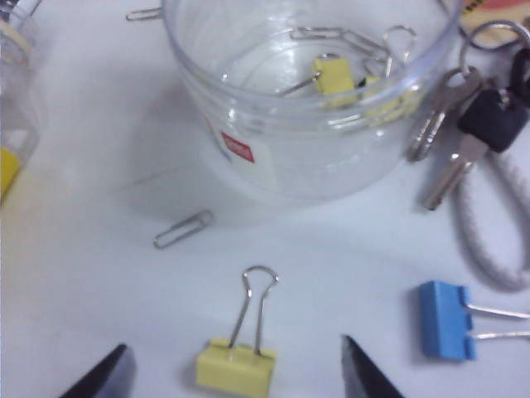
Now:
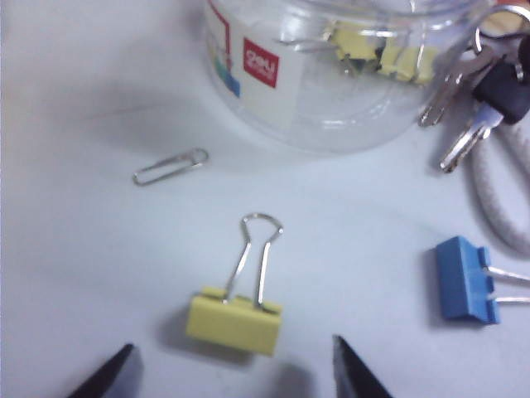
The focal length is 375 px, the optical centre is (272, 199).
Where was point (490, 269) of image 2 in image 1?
[470, 307]
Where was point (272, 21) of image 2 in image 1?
[265, 73]
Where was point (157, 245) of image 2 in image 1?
[175, 301]
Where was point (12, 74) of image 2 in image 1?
[53, 158]
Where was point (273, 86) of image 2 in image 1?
[253, 162]
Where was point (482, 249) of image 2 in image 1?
[462, 289]
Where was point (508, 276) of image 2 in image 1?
[489, 312]
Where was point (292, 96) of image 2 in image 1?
[271, 166]
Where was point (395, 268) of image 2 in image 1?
[380, 309]
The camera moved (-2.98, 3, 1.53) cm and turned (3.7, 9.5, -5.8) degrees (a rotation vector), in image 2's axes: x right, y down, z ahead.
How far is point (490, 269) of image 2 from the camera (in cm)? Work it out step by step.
Same point in image 1: (470, 307)
Lens distortion: small
With the camera's turn undone = (470, 307) rotated by (-3.7, -9.5, 5.8) degrees = (387, 341)
Disparity in x = 387 - 490 = -103 px
Pixels from centre = 387 - 272 = 115 px
Depth = (focal length · move right - pixels from centre · move ahead) / disparity = (375 · (-2.98) - 115 · 1.53) / (-103) = (-1117.5 - 175.95) / (-103) = -1293.45 / (-103) = 12.6 cm
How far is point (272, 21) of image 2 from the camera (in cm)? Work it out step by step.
Same point in image 1: (265, 73)
Lens distortion: small
With the camera's turn undone = (265, 73) rotated by (-3.7, -9.5, 5.8) degrees = (214, 95)
Disparity in y = 95 - 21 = 74 px
Pixels from centre = 95 - 199 = -104 px
Depth = (focal length · move down - pixels from centre · move ahead) / disparity = (375 · 3 - (-104) · 1.53) / 74 = (1125 - (-159.12)) / 74 = 1284.12 / 74 = 17.4 cm
